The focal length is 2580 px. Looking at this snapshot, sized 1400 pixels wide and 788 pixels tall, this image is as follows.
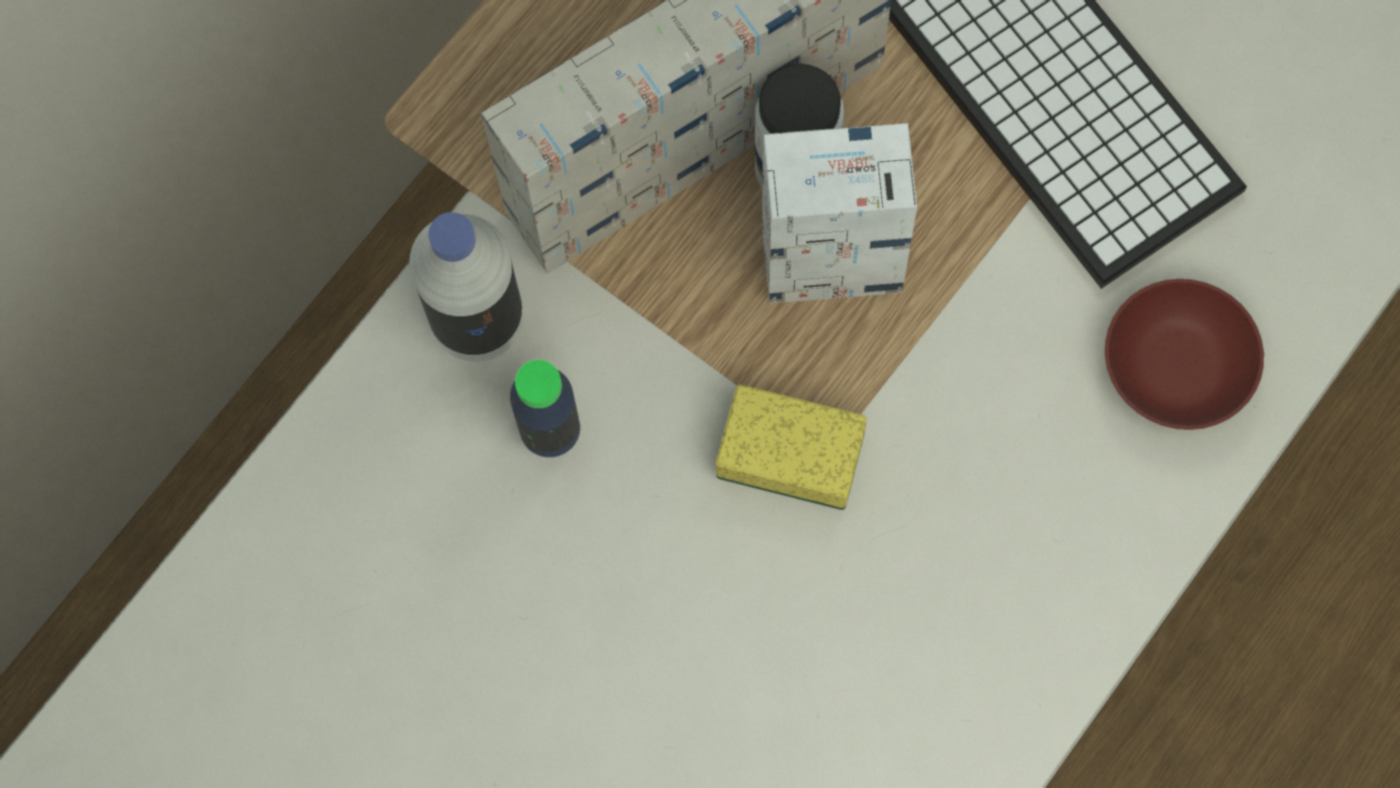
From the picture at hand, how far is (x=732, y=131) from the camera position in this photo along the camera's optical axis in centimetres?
182.7

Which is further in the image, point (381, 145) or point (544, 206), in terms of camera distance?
point (381, 145)

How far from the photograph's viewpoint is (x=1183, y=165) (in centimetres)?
185.1

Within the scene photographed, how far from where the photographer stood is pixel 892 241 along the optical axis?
5.711 ft

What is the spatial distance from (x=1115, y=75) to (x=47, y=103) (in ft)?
2.712

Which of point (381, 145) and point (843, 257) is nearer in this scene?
point (843, 257)

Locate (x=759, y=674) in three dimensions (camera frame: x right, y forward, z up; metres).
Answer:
(0.041, 1.766, -0.192)

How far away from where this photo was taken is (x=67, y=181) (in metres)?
2.130

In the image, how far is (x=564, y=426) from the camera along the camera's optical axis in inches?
69.26

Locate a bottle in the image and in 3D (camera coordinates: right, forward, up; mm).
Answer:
[545,409], at (-103, 1726, -10)

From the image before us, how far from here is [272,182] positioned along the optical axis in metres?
2.499

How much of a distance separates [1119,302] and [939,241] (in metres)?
0.135

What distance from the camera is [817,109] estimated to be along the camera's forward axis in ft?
5.749

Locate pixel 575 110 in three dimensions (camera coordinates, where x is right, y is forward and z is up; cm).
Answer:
(-8.2, 169.0, 18.6)

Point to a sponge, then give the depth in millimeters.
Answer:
(790, 447), 1774 millimeters

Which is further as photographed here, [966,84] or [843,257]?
[966,84]

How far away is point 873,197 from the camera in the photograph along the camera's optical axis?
168.4cm

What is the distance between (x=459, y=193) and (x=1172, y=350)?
117.9 centimetres

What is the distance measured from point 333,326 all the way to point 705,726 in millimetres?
1140
